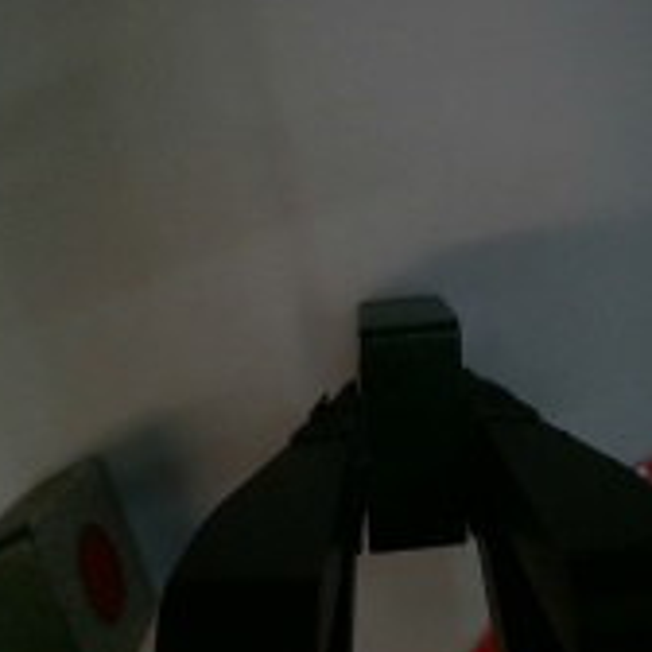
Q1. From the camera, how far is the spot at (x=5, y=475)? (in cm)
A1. Approximately 16.7cm

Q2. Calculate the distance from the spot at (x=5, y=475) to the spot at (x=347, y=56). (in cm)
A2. Approximately 12.1cm

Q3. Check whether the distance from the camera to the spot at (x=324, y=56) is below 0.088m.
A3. Nope

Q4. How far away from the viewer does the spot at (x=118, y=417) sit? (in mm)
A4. Approximately 164mm

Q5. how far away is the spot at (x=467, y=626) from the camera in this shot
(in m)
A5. Approximately 0.168m

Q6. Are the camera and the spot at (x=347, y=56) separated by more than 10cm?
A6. Yep

